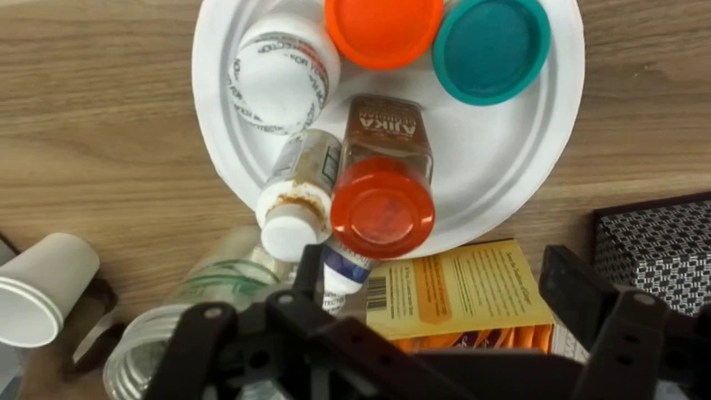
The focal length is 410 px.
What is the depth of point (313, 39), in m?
0.170
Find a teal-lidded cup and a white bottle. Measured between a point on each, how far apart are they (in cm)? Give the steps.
Teal-lidded cup: pixel (492, 42), depth ~ 18.0 cm
White bottle: pixel (292, 210), depth ~ 18.6 cm
Difference in the image plane ~ 11.6 cm
Depth difference = 18.6 - 18.0 = 0.6 cm
Straight-line distance = sqrt(difference in the image plane**2 + depth difference**2) = sqrt(11.6**2 + 0.6**2) = 11.6 cm
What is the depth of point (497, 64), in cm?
18.5
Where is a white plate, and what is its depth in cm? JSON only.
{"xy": [500, 142], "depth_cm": 25.7}
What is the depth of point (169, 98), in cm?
25.8
